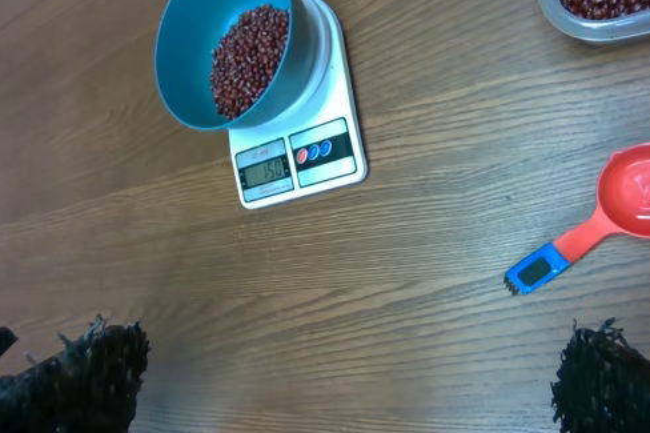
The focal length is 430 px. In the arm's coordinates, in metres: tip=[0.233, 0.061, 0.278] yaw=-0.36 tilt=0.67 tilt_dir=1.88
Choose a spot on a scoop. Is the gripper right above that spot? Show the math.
Scoop: at (641, 200)
Spot straight below the gripper: (514, 261)
Offset right in the picture ~ 0.087 m
Offset up in the picture ~ 0.047 m
Picture right, in the arm's axes = (cos(yaw), sin(yaw)) = (cos(-0.36), sin(-0.36)) = (0.936, -0.352)
Picture up, in the arm's axes = (-sin(yaw), cos(yaw)) = (0.352, 0.936)
Move = offset right * picture right + offset up * picture up = 0.087 * (0.936, -0.352) + 0.047 * (0.352, 0.936) = (0.098, 0.013) m
New position = tip + move = (0.233, 0.061) + (0.098, 0.013) = (0.331, 0.074) m
Length of the move = sqrt(0.098**2 + 0.013**2) = 0.099 m
Lined up (within 0.02 m)? 0.099 >= 0.02, so no
